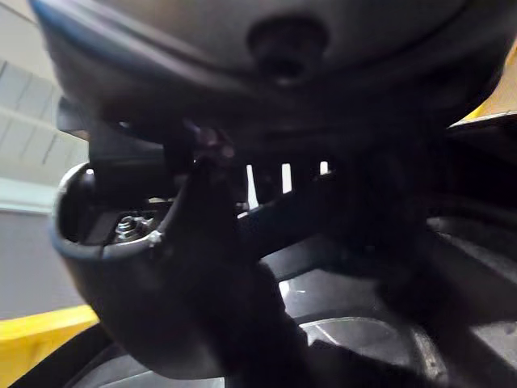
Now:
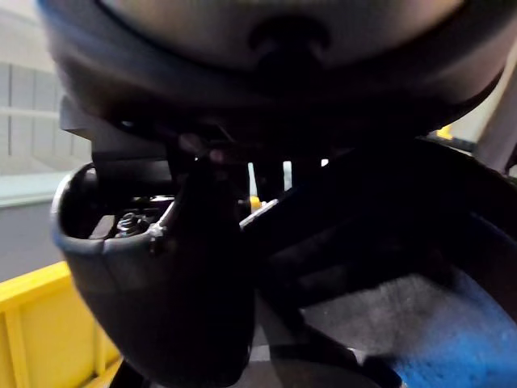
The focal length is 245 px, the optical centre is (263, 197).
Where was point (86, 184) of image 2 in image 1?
on the gripper
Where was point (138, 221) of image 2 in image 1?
on the gripper
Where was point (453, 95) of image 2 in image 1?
on the gripper
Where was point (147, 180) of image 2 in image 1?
on the gripper
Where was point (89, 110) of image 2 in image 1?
on the gripper
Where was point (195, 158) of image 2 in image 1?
on the gripper
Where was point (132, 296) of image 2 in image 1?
on the gripper
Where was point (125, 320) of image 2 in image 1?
on the gripper
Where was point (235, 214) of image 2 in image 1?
on the gripper
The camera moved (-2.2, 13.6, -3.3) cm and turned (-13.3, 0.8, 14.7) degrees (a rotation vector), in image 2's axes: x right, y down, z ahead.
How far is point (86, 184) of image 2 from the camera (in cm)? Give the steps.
Match in image 1: it moves with the camera, so can't triangulate
Depth ≈ 6.4 cm
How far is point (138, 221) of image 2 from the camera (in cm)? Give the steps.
Match in image 1: it moves with the camera, so can't triangulate
Depth ≈ 6.3 cm
